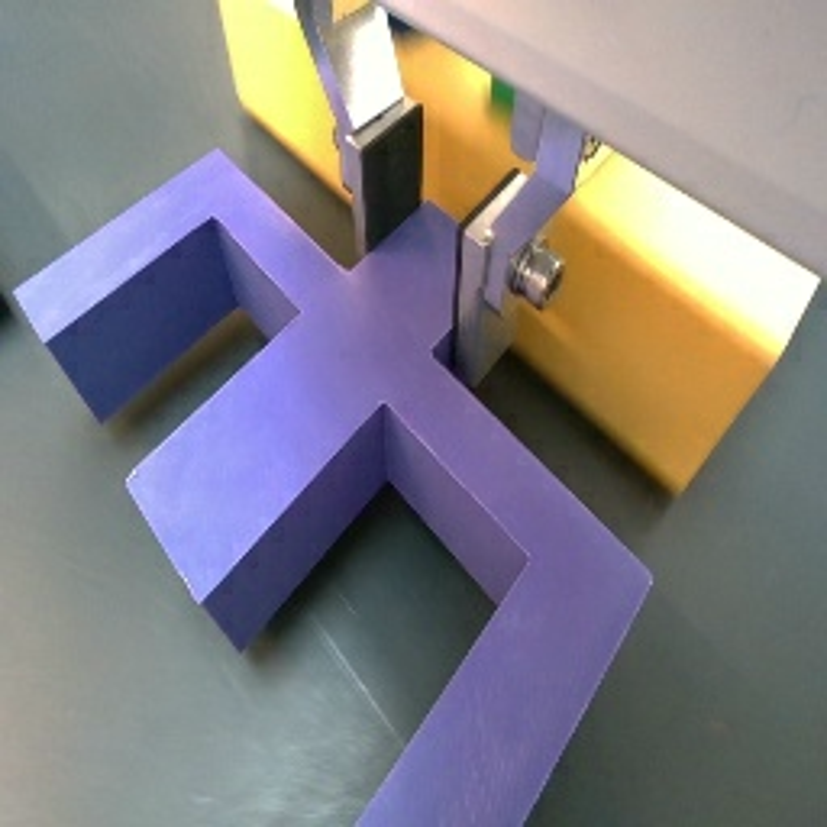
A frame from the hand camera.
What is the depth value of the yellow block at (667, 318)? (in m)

0.129 m.

